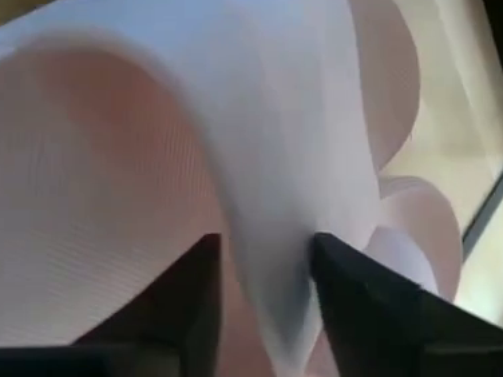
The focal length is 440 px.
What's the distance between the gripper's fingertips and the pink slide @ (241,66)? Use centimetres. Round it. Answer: 5 cm
